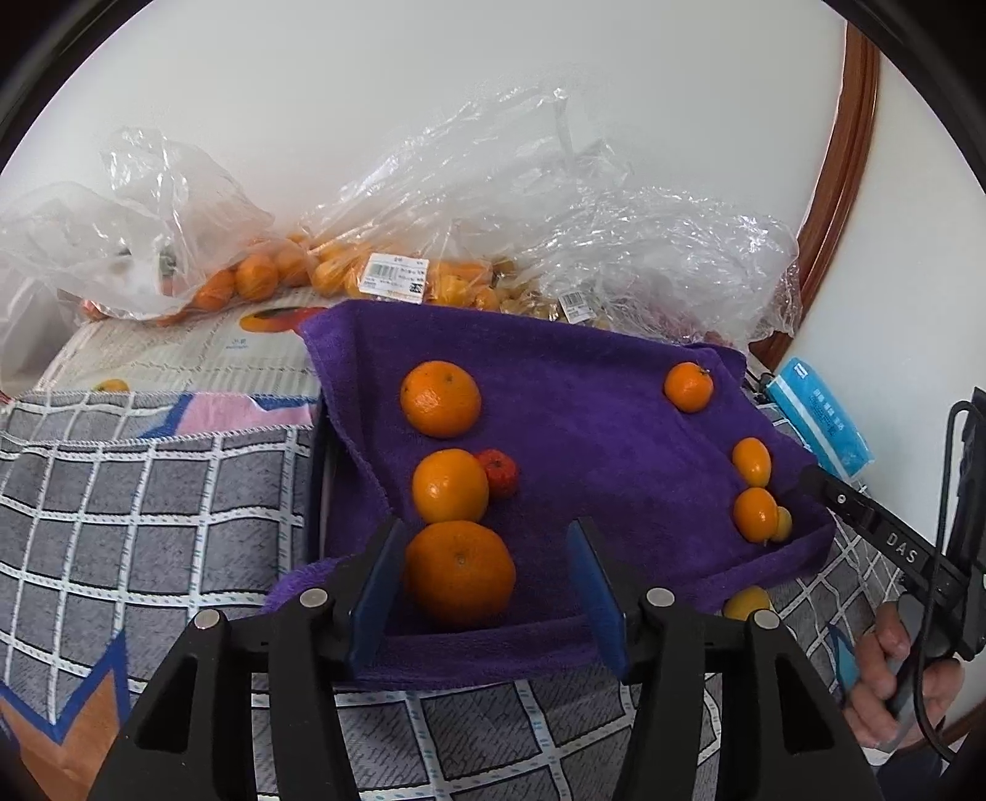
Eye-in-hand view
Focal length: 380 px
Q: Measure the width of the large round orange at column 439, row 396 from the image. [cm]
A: 4.1 centimeters
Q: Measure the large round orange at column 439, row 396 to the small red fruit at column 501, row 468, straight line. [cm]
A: 4.6 centimeters
